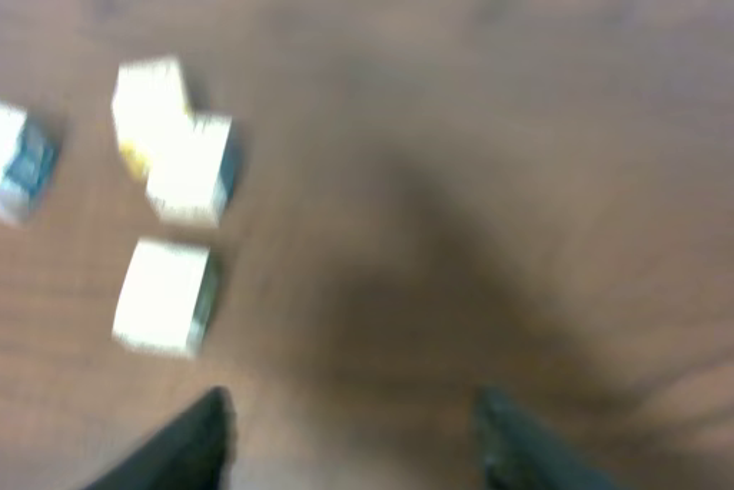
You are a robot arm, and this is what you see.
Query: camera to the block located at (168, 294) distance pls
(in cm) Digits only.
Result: 19.9
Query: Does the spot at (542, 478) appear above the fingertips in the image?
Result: no
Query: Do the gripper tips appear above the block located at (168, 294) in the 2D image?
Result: no
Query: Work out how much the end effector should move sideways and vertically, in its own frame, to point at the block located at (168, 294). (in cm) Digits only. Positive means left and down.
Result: 7.6, 2.7
